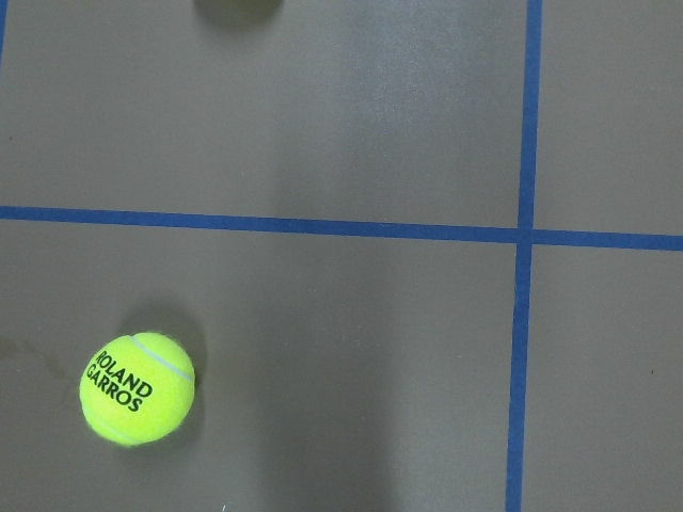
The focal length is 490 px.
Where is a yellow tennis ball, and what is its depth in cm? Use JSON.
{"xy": [139, 381], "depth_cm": 29.0}
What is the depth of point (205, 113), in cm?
36.0
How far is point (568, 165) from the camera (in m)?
0.330
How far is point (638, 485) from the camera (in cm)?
31.5
